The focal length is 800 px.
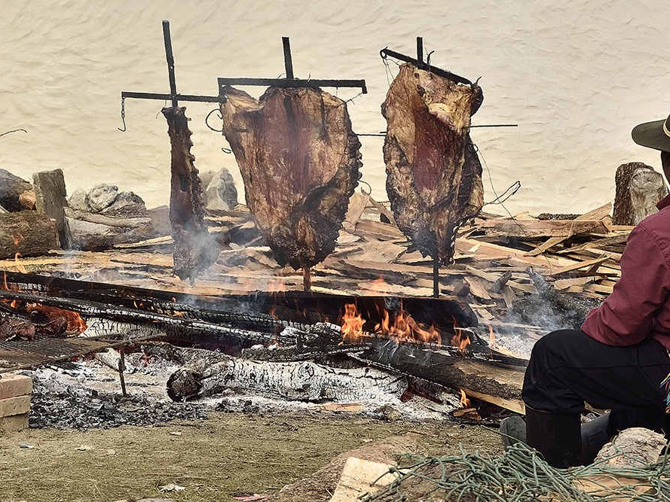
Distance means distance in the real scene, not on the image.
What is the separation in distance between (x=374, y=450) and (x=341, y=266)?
227 centimetres

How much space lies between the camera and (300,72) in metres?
6.47

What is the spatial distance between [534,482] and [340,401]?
3643mm

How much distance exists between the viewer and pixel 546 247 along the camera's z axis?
19.3 feet

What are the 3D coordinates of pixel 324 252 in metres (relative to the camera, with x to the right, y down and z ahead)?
(-0.09, 0.01, 6.53)

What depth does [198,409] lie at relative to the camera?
6197mm

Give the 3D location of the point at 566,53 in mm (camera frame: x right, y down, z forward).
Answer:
(1679, -1439, 5844)

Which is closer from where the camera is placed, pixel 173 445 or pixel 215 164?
pixel 173 445

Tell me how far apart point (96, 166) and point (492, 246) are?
3621mm

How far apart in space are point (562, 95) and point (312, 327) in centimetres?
267

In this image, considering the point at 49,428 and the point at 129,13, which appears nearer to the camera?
the point at 49,428

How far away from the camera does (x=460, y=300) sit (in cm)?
615

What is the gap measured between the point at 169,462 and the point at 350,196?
2.54m

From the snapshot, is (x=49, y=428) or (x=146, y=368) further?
(x=146, y=368)

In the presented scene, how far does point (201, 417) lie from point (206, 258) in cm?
146

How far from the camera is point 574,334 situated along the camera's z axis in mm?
3540

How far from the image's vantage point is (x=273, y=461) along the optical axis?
5011 millimetres

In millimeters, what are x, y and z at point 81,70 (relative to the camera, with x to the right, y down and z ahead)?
(-2300, -1638, 7280)

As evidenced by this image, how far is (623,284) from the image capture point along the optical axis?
3296 millimetres

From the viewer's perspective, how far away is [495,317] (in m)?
6.05

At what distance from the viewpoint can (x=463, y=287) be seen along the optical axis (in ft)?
20.2
